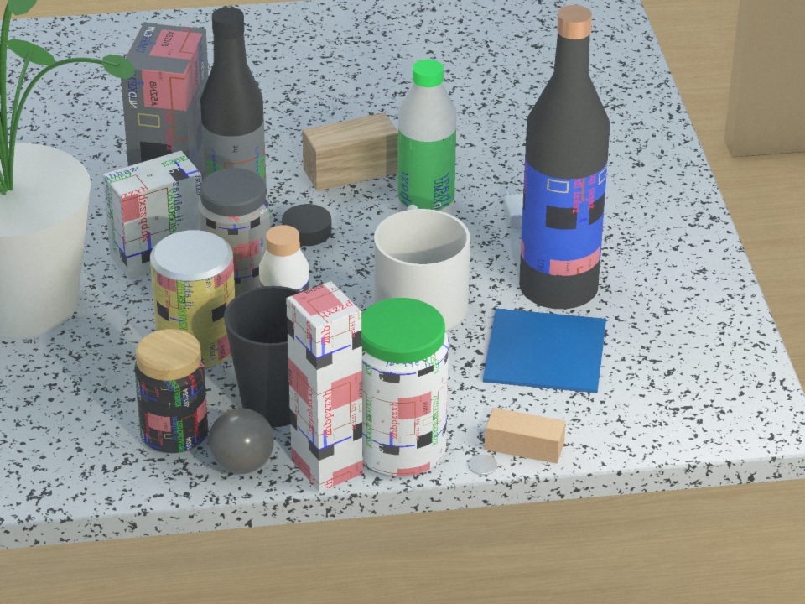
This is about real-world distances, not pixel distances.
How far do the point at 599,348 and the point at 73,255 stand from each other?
492mm

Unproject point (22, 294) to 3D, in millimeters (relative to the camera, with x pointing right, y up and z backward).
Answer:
(-347, 7, -2112)

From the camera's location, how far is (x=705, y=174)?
7.767 ft

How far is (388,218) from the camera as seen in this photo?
2.169 meters

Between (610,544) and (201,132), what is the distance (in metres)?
0.914

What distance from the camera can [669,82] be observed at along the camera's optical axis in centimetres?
250.3

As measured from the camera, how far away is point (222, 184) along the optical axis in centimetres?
213.6

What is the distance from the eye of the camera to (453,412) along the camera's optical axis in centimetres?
207.4

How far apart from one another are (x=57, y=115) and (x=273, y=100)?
0.752ft

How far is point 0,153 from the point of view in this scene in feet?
6.833

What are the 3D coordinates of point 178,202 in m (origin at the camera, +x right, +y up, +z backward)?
(-0.213, 0.094, -2.201)

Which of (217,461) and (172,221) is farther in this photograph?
(172,221)

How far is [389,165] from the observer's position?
2.355m

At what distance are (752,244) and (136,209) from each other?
4.813 ft

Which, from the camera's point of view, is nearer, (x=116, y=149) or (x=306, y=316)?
(x=306, y=316)

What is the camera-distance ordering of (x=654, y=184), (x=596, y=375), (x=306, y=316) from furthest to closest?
(x=654, y=184) > (x=596, y=375) > (x=306, y=316)

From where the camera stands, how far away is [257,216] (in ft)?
6.986
